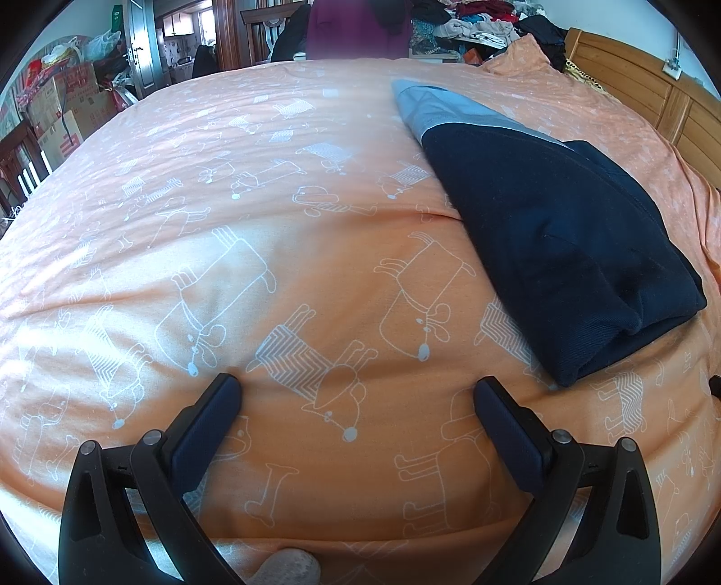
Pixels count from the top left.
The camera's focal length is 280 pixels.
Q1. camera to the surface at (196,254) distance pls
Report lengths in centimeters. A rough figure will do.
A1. approx. 13 centimeters

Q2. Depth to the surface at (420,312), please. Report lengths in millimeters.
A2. approx. 118 millimeters

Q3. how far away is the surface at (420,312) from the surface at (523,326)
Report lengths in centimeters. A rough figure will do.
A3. approx. 5 centimeters

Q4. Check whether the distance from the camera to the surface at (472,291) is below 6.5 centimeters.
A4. no

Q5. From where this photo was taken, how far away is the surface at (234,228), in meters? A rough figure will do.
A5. approx. 0.14 meters

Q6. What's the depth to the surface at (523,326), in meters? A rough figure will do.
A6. approx. 0.11 meters

